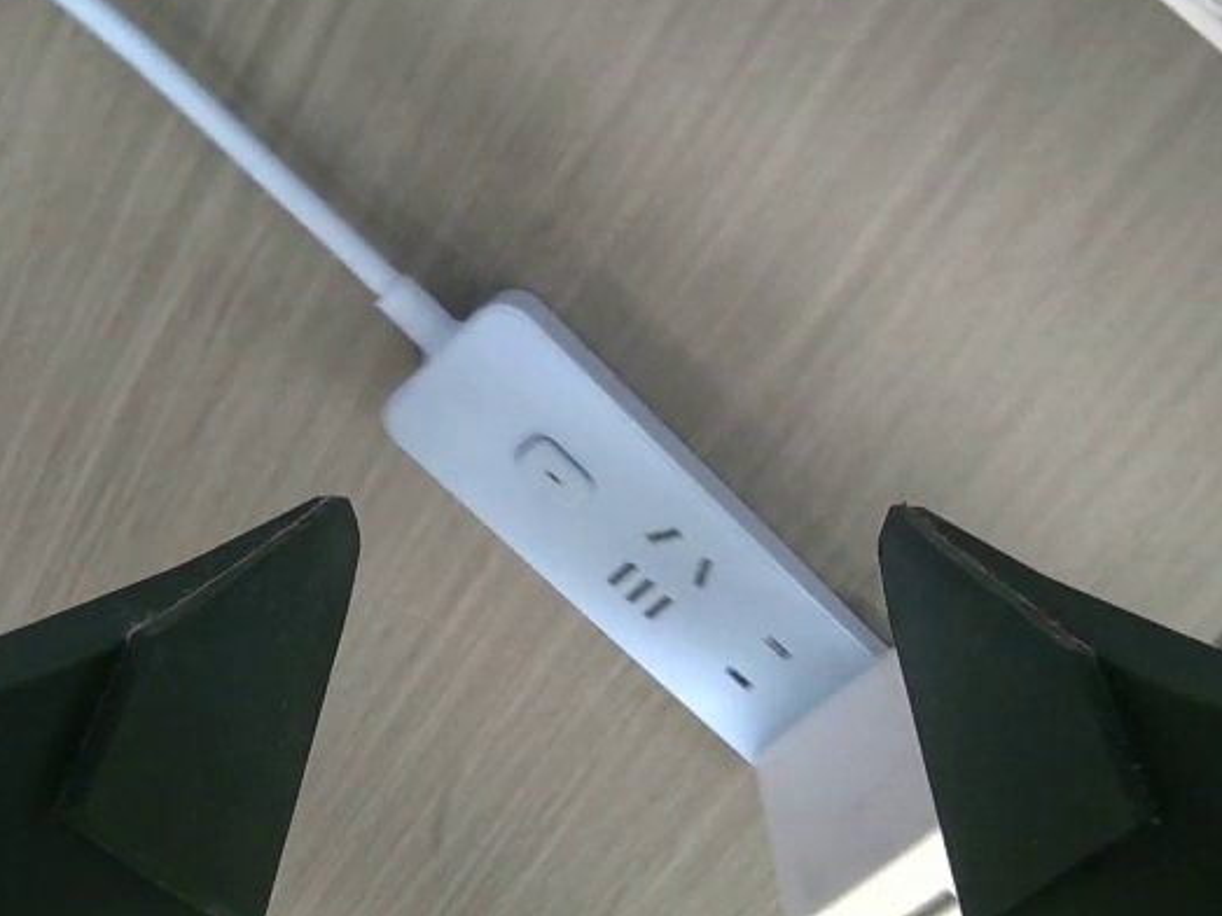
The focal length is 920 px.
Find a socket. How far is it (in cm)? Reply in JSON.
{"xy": [515, 414], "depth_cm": 20.7}
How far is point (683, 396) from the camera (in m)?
0.234
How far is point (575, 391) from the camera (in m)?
0.205
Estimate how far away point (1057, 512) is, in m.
0.244
